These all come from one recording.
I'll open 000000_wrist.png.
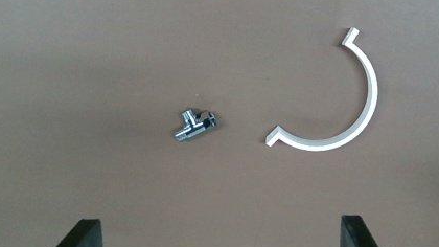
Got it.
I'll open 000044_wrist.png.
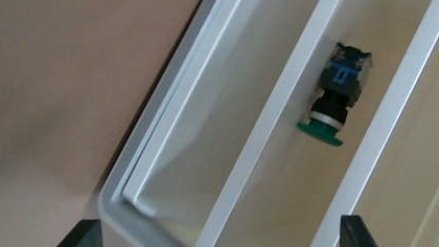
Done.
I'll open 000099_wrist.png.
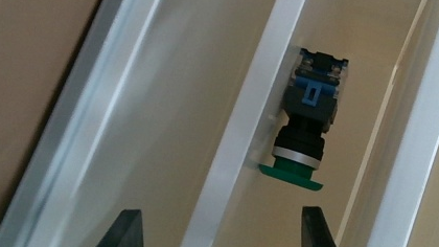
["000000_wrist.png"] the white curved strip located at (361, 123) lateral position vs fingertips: 160 mm to the right.
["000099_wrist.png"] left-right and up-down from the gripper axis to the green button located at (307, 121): 44 mm to the right, then 28 mm up.
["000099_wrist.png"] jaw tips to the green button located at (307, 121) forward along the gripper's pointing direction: 74 mm.
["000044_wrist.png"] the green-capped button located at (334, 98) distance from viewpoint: 324 mm.
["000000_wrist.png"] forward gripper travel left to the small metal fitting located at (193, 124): 383 mm.
